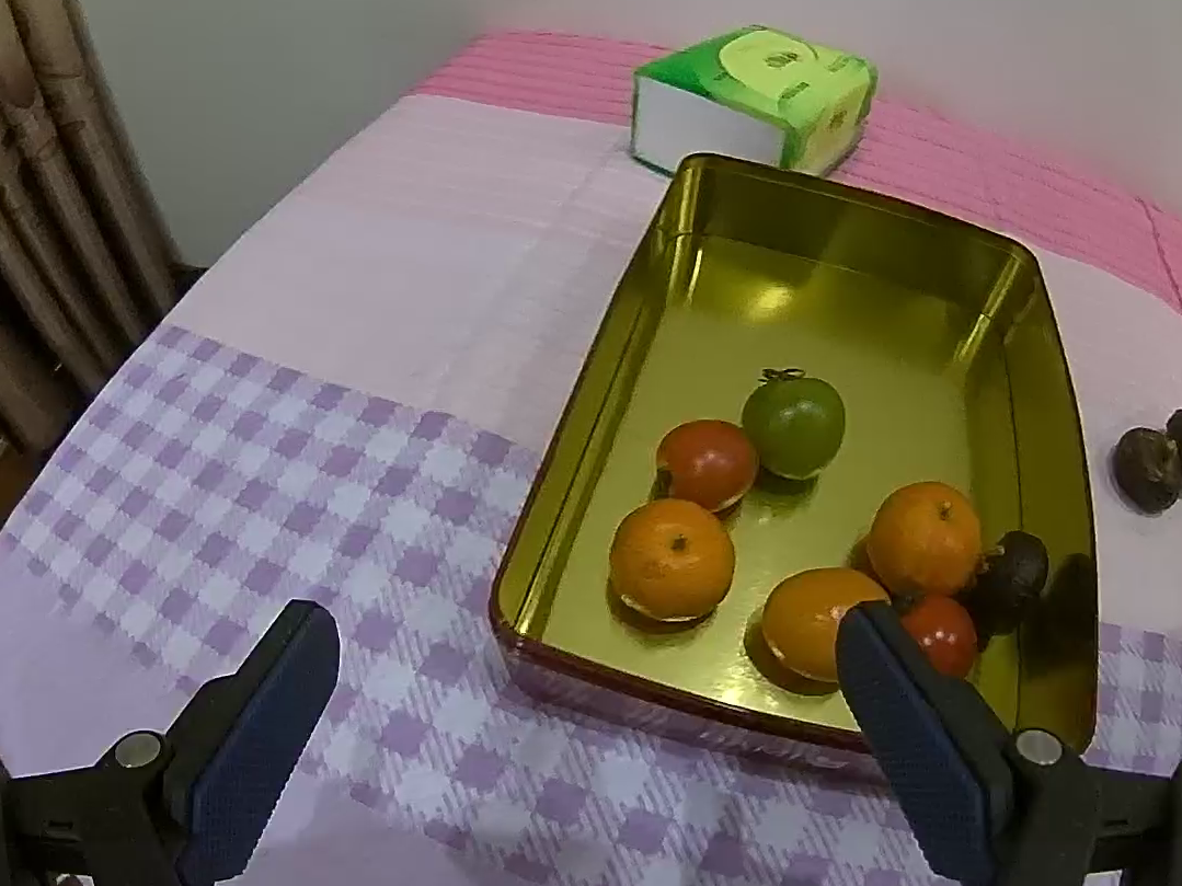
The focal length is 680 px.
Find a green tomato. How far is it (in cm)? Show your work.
Pixel: (795, 421)
Edge pixels: (772, 472), (812, 378)
Span in the image = √((812 − 772)² + (472 − 378)²) = 102 px
True span ≈ 3.6 cm
Distance = focal length × true span / span in the image = 680 × 3.6 / 102 = 24.0 cm
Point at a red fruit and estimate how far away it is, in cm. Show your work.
Pixel: (710, 460)
Edge pixels: (658, 445), (754, 478)
Span in the image = √((754 − 658)² + (478 − 445)²) = 102 px
True span ≈ 3.3 cm
Distance = focal length × true span / span in the image = 680 × 3.3 / 102 = 22.0 cm
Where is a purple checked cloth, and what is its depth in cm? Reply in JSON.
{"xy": [222, 485], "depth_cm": 23.9}
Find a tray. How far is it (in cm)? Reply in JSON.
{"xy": [922, 312], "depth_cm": 29.8}
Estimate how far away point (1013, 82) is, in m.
0.389
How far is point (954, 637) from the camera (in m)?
0.177
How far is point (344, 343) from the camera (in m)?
0.284
